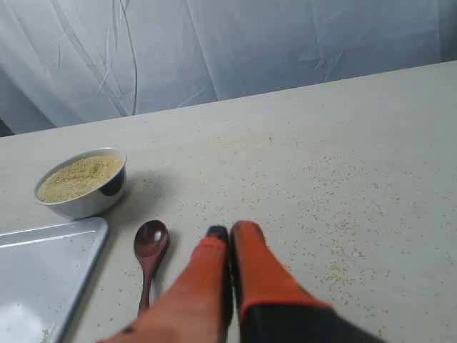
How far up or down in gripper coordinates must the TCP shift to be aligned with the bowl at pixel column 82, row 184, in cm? down 12.2
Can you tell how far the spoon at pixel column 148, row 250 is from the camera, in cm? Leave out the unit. 38.0
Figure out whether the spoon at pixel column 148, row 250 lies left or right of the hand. left
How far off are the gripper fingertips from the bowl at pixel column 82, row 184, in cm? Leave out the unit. 39.4
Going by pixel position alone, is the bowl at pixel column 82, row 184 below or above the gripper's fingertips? above
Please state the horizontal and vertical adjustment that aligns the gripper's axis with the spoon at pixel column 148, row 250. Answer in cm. left 8.4, then down 15.3
